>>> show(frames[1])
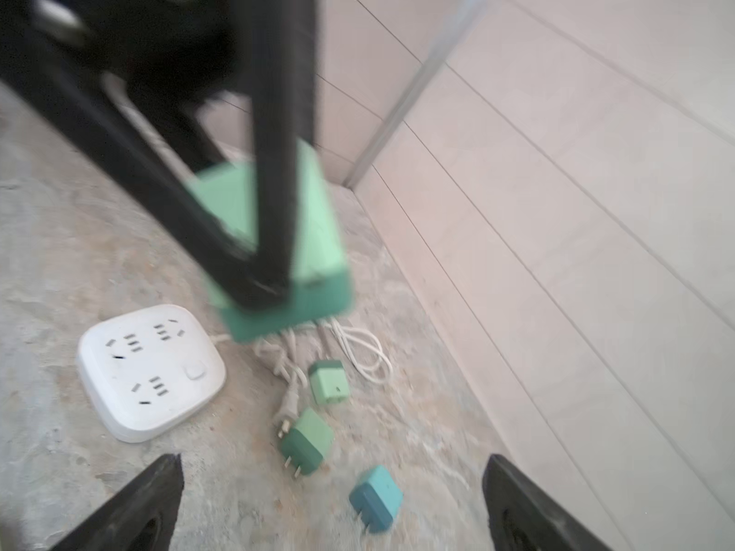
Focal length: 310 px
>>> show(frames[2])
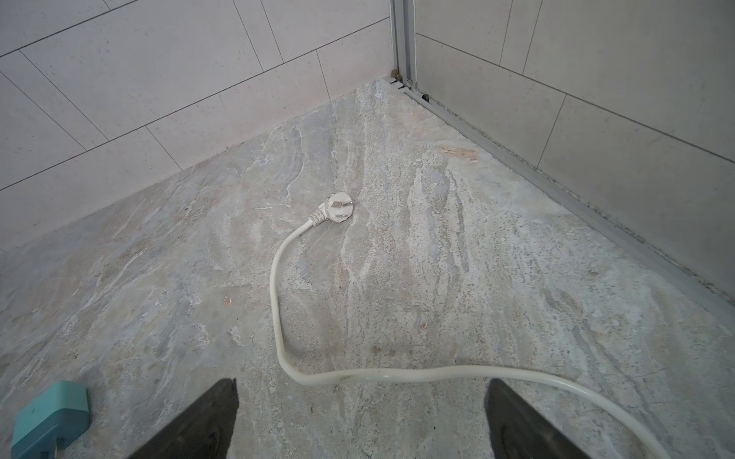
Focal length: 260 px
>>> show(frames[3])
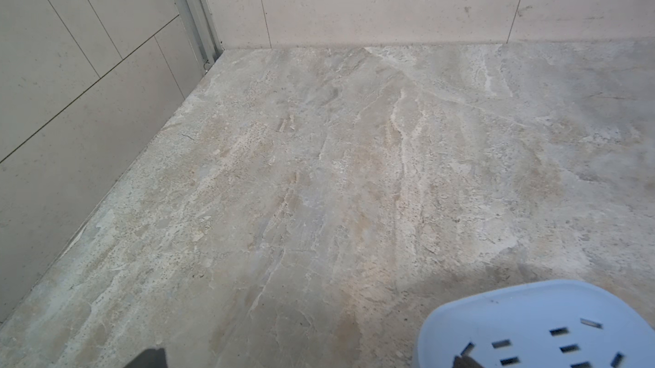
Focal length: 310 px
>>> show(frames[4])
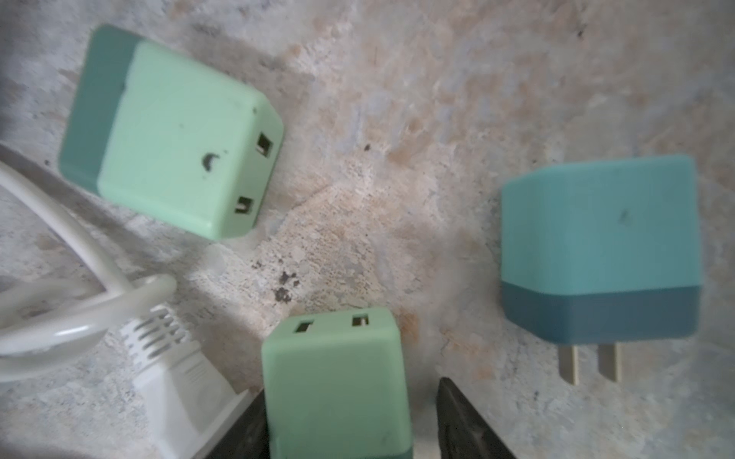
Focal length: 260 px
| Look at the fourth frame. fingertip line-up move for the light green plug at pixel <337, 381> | left 3 mm / up 25 mm |
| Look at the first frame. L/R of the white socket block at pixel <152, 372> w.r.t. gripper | left |
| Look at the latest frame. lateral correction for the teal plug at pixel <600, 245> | right |
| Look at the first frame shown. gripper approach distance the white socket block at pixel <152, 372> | 144 mm |
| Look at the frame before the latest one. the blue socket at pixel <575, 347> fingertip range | 116 mm |
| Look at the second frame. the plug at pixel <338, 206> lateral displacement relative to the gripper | left 15 mm |
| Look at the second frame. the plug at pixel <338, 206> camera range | 287 mm |
